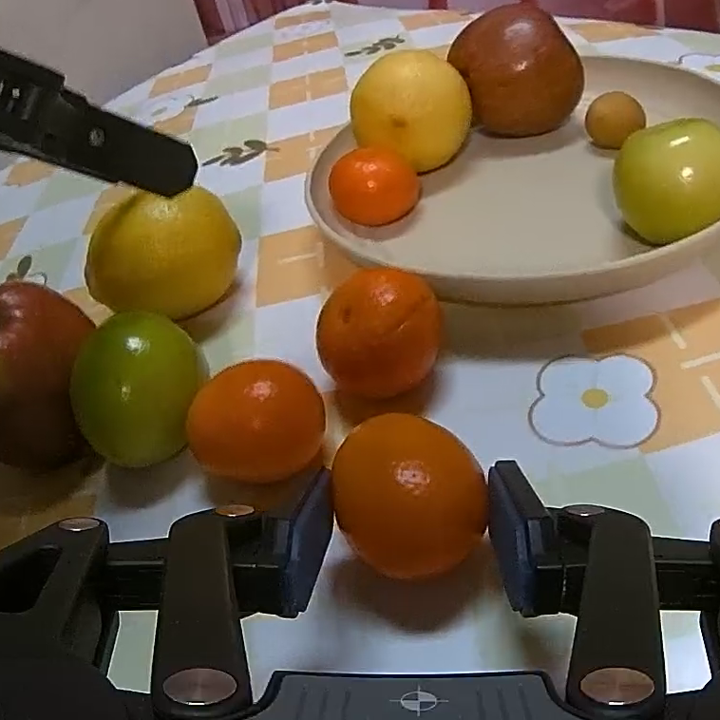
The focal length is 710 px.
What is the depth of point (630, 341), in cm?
21.9
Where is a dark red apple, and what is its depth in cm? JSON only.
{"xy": [517, 69], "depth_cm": 30.0}
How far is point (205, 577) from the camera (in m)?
0.08
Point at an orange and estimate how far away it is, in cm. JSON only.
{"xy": [410, 495], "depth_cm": 13.3}
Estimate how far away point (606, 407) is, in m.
0.20
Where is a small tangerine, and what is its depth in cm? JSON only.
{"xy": [374, 186], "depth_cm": 28.0}
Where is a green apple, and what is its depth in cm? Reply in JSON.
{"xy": [137, 388], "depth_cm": 19.7}
